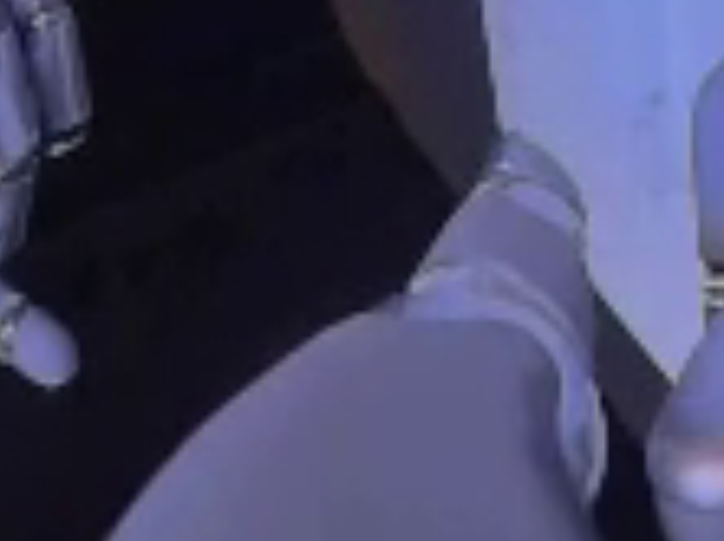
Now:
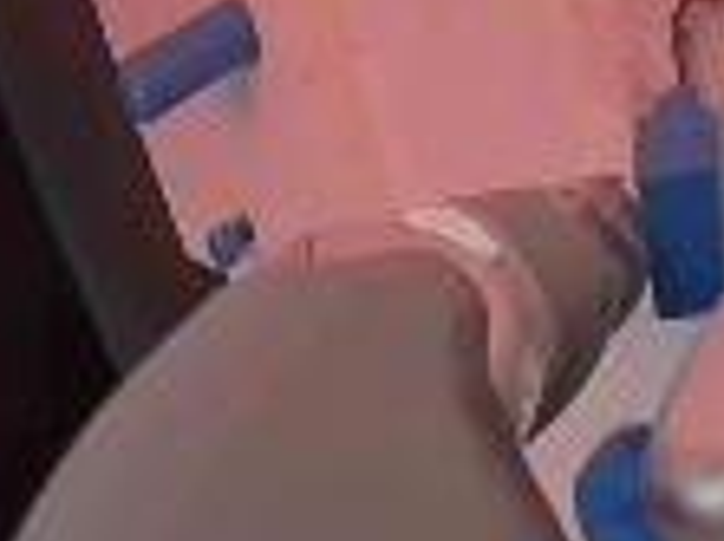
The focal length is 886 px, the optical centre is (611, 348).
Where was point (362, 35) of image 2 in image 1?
out of view
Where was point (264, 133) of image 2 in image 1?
out of view
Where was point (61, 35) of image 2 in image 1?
out of view
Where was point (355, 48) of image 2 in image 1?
out of view
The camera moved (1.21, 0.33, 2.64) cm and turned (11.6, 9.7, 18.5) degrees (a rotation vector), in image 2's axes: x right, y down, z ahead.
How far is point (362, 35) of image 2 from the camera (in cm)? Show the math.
Same point in image 1: out of view, so can't triangulate
Estimated depth ≈ 21.6 cm
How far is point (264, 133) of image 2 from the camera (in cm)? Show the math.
Same point in image 1: out of view, so can't triangulate
Estimated depth ≈ 24.9 cm
